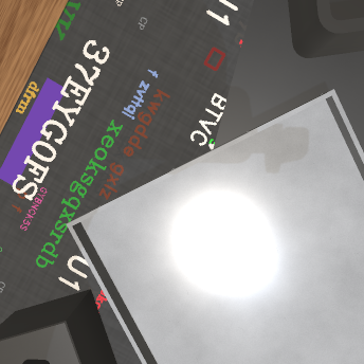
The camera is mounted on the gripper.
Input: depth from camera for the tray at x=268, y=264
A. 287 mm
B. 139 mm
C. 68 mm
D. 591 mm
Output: A
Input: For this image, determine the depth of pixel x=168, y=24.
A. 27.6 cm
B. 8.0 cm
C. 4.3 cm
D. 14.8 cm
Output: A
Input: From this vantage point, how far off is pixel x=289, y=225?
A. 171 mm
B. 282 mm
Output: B
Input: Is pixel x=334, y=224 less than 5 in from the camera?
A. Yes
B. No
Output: B
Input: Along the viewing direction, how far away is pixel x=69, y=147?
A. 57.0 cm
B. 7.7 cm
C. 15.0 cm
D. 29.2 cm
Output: D
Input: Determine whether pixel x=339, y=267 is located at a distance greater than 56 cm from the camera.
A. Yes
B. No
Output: B
